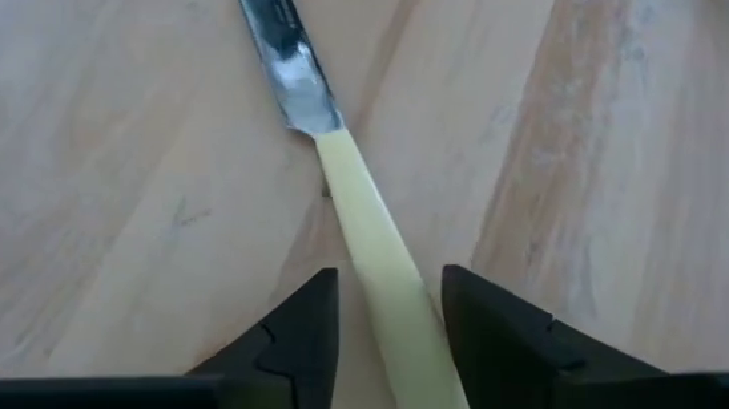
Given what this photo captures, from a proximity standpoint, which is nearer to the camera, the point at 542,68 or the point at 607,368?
the point at 607,368

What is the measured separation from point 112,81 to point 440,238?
10.9 centimetres

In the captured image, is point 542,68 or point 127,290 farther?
point 542,68

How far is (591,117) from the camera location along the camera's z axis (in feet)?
0.444

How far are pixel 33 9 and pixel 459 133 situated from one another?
0.457 feet

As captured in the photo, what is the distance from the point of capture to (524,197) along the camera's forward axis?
12.7 centimetres

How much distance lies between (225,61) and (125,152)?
4.0cm

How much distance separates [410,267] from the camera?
0.117 metres

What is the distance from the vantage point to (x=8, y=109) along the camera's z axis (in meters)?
0.122

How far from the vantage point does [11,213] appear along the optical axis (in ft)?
0.376

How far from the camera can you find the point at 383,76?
134mm

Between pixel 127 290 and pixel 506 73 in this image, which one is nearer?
pixel 127 290

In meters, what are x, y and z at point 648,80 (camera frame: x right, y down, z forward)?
(0.091, -0.040, 0.140)

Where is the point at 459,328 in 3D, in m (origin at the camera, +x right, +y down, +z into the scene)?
(0.020, 0.027, 0.093)

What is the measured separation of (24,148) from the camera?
0.392 feet

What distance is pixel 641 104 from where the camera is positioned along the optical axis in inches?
5.42

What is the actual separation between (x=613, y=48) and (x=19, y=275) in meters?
0.190

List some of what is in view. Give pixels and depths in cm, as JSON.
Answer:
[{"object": "knife", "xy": [363, 229], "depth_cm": 11.9}]
